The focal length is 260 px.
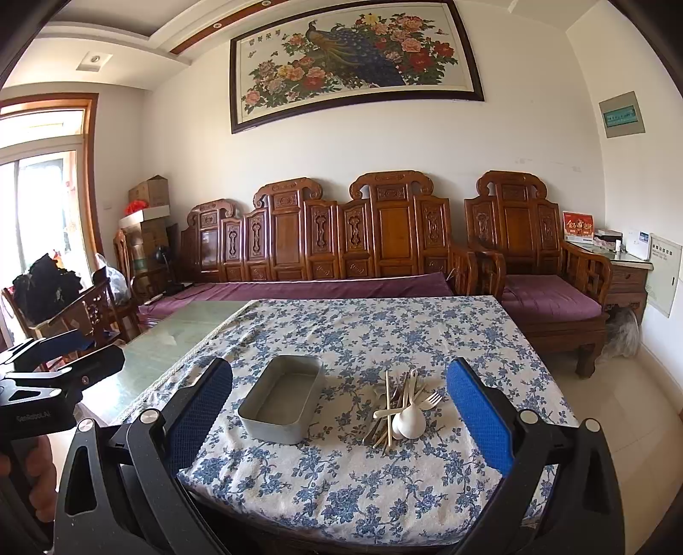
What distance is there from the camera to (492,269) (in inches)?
40.83

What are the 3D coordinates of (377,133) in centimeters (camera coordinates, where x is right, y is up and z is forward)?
(24.1, 98.8, 146.7)

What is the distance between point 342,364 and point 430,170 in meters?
1.37

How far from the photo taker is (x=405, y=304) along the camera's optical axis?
0.92 meters

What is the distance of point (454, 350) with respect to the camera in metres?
0.61

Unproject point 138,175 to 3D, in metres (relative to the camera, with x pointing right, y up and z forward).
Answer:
(-2.048, 1.141, 1.899)

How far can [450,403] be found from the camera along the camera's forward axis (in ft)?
1.46

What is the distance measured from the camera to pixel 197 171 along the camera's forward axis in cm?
183.3

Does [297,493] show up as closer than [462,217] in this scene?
Yes

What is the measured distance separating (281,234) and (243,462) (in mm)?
1561

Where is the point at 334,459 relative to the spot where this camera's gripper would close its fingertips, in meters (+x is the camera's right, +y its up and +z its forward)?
(-0.009, -0.241, 0.232)

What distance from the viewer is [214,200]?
1881mm

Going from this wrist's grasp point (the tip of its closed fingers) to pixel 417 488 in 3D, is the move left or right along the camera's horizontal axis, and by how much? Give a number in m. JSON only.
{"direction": "right", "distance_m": 0.112}

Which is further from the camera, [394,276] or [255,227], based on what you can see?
[255,227]

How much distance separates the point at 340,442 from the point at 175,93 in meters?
2.92

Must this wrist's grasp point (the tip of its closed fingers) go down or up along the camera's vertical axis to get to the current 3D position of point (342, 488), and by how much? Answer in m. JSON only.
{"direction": "down", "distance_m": 0.259}

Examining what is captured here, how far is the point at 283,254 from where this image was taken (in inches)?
69.21

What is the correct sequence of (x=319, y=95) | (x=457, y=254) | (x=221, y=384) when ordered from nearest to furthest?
(x=221, y=384), (x=457, y=254), (x=319, y=95)

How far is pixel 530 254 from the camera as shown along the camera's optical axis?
1.33 meters

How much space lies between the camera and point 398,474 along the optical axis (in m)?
0.32

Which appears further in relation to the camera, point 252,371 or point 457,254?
point 457,254

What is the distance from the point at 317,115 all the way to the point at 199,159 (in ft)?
3.50

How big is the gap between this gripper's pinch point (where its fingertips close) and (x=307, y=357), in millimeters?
467

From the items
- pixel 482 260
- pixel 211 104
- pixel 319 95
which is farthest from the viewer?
pixel 211 104

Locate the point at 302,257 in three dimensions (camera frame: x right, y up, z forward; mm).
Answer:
(-248, 204, 1723)

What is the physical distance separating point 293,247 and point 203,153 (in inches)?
46.47

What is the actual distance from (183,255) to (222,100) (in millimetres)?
1373
